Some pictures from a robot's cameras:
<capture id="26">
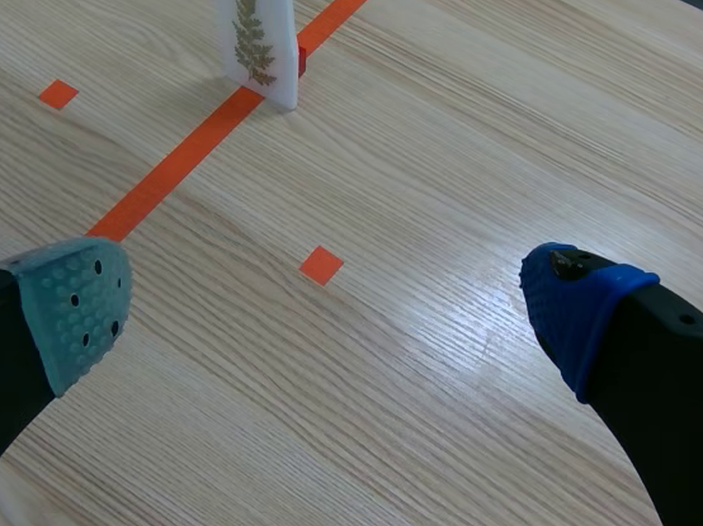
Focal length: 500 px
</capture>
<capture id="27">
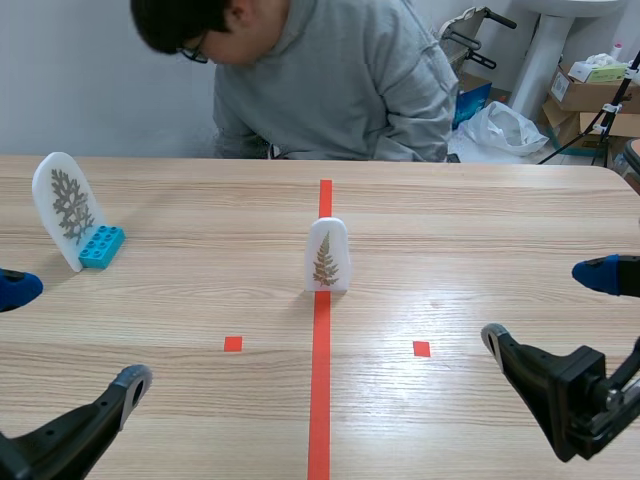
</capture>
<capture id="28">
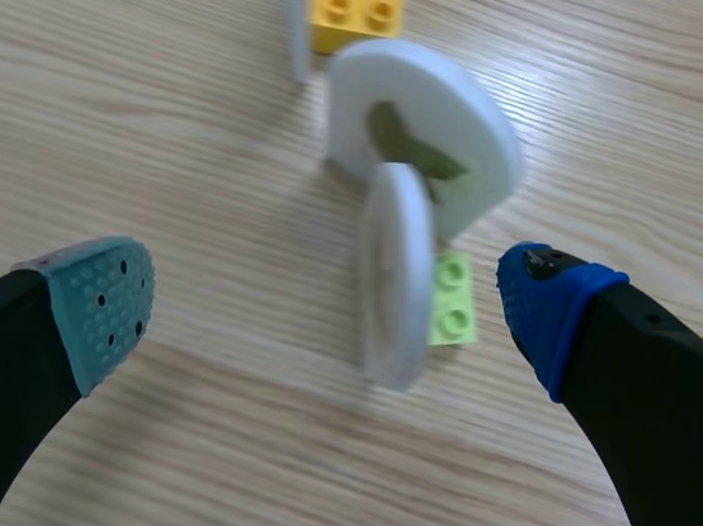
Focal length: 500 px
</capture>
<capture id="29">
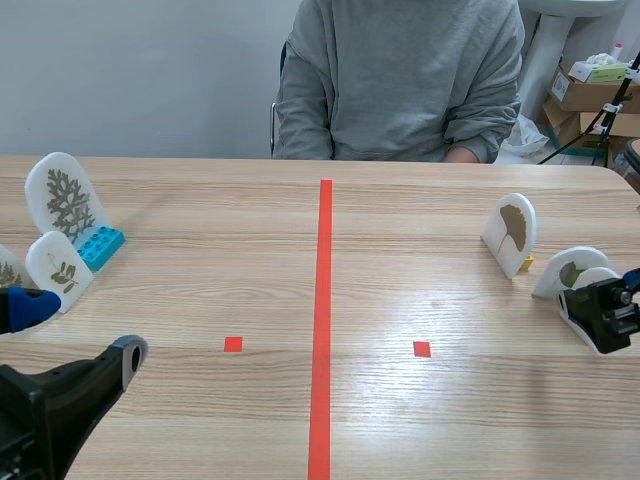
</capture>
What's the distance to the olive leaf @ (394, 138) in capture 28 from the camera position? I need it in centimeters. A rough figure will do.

14 centimetres

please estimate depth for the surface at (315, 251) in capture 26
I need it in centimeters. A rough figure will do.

31 centimetres

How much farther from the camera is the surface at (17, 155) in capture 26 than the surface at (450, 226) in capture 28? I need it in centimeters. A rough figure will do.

14 centimetres

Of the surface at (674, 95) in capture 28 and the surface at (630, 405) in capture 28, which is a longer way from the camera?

The surface at (674, 95) in capture 28

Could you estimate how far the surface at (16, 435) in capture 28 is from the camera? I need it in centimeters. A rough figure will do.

9 centimetres

